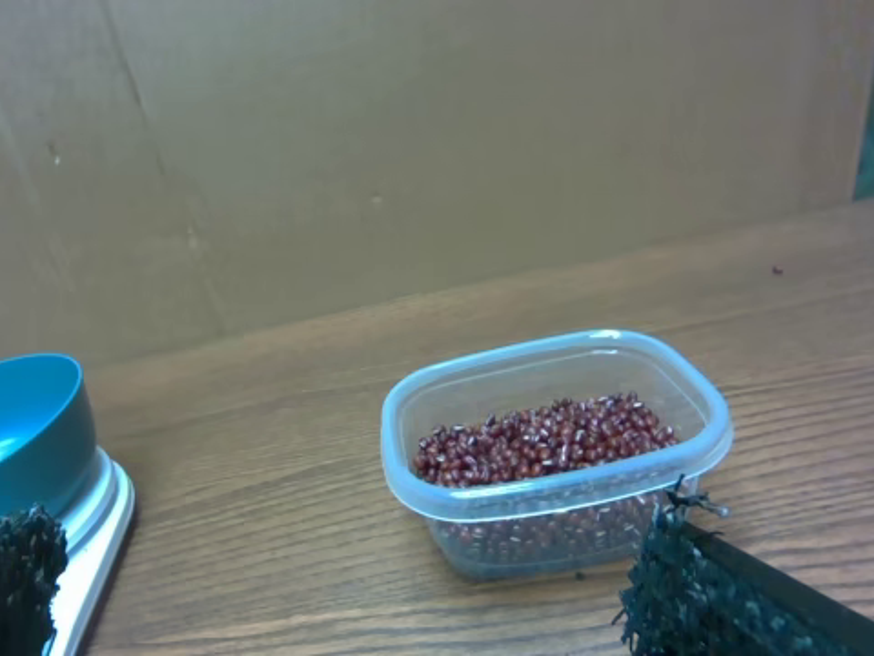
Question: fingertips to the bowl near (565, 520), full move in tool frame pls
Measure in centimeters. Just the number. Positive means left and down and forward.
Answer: [-9.2, 11.6, 13.1]

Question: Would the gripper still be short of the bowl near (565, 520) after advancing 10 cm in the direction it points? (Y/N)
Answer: Y

